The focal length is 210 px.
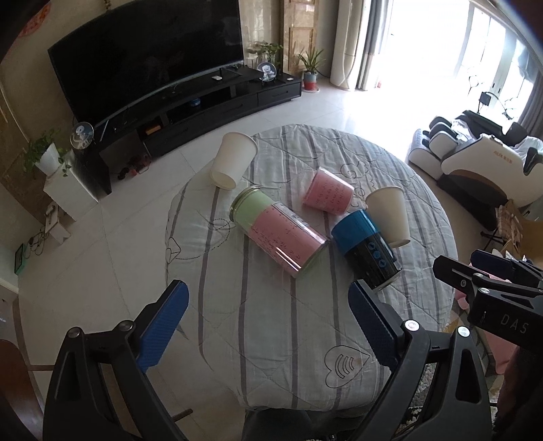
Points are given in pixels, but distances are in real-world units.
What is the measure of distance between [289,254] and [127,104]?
165.6 cm

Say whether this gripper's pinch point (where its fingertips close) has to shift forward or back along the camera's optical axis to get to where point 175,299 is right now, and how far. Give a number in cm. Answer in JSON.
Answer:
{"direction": "back", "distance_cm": 3.5}

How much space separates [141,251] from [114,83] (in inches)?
47.25

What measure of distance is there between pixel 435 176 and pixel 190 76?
2147 millimetres

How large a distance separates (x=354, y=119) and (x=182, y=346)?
2205mm

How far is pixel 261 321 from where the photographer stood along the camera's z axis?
25.6 centimetres

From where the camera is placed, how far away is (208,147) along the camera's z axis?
148.6 cm

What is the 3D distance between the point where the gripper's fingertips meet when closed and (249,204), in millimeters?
162

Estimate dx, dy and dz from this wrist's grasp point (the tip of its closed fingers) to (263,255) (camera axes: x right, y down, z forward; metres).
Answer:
(-0.004, 0.013, 0.174)

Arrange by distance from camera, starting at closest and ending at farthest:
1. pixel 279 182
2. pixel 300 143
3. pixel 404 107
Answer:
pixel 279 182, pixel 300 143, pixel 404 107

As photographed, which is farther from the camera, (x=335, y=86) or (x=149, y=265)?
(x=335, y=86)

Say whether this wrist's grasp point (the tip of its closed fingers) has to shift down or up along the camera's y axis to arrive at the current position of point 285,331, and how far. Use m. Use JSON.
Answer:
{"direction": "down", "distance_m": 0.108}

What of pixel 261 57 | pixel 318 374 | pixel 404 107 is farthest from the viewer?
pixel 404 107

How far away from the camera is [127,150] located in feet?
4.877

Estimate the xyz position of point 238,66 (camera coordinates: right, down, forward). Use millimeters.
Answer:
(-257, -1438, 1515)

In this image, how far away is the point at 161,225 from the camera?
1154 mm

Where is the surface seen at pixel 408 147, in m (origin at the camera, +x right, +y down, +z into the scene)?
(1.325, -0.706, 1.535)

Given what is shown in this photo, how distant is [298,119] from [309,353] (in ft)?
5.916

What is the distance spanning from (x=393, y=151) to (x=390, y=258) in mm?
1700

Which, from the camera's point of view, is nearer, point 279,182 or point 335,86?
point 279,182

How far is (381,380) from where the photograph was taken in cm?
20.0

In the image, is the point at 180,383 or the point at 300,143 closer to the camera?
the point at 300,143

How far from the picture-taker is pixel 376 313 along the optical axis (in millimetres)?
77

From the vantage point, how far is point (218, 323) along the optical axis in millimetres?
254

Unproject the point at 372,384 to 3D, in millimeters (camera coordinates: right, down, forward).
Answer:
(148, 227, 199)

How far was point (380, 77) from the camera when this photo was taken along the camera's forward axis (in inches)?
83.09

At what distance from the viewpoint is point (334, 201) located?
0.306m
